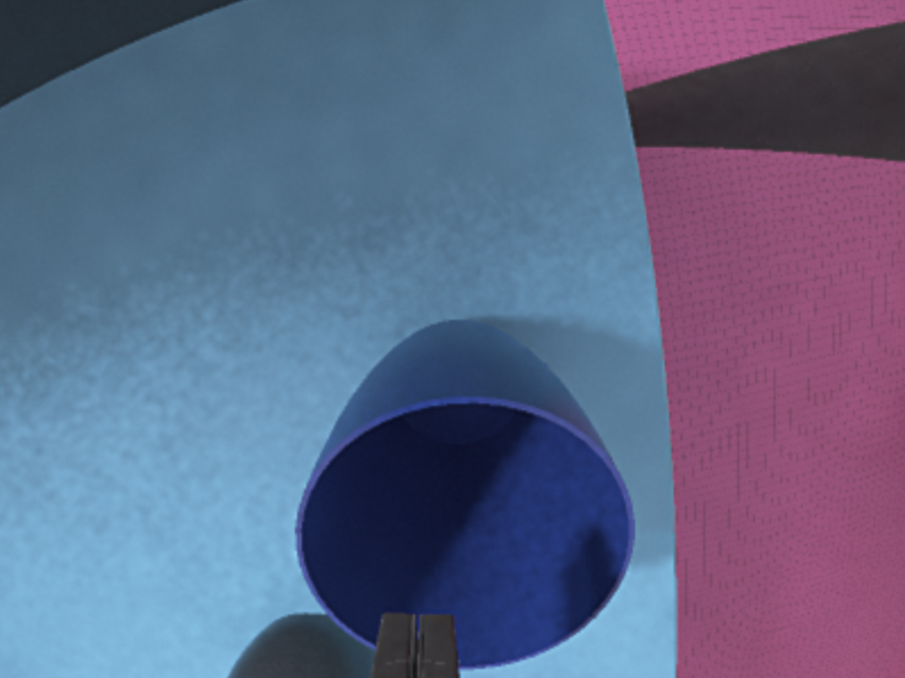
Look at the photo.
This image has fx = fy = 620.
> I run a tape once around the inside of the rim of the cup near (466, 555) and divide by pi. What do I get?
about 9.2 centimeters
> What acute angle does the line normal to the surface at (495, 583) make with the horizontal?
about 4°
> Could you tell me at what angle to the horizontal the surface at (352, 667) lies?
about 84°
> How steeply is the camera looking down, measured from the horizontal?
about 73°
